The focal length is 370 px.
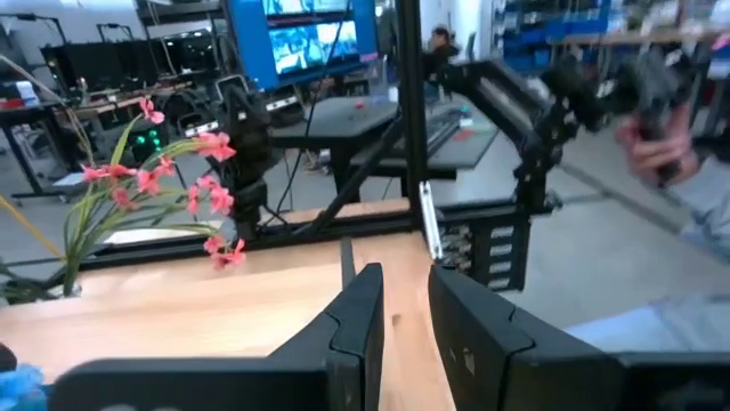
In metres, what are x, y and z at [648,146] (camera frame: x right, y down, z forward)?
(0.369, -0.082, 0.481)

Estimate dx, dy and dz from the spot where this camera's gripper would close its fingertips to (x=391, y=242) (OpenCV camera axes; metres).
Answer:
(0.037, 0.048, 0.633)

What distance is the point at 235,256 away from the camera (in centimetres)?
49.2

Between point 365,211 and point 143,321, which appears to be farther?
point 365,211

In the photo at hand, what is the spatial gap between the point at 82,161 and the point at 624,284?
196.26 inches

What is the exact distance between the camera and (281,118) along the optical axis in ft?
3.87

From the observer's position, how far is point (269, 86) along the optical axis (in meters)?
1.12

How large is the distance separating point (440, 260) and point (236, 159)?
0.40m

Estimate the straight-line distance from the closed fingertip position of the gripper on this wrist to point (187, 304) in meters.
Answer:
0.34

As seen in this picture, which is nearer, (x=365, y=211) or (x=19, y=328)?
(x=19, y=328)

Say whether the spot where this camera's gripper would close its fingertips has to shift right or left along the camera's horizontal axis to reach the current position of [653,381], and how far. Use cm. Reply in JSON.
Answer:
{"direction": "right", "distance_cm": 1.8}

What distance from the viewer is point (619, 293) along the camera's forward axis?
172.9 cm

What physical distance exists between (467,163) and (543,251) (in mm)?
1454

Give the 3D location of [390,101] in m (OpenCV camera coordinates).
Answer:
(0.088, -0.422, 1.440)

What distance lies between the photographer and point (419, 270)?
64.8cm

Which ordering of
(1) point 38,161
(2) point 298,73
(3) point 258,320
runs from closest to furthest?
(3) point 258,320 → (2) point 298,73 → (1) point 38,161

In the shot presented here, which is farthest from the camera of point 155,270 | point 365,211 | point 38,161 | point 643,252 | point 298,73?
point 38,161

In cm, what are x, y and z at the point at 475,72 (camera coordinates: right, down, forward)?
(21.9, -27.9, 75.2)

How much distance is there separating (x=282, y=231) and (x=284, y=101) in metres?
0.56

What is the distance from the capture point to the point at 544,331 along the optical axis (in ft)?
0.21

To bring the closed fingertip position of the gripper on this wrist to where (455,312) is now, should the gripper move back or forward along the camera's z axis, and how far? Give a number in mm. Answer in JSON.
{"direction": "back", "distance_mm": 29}

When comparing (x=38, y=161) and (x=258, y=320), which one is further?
(x=38, y=161)

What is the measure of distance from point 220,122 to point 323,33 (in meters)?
0.87

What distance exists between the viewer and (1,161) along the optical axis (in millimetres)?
4052

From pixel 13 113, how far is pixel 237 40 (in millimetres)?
3940

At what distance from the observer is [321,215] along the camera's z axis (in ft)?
2.53

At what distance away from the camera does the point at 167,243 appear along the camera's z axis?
0.80m
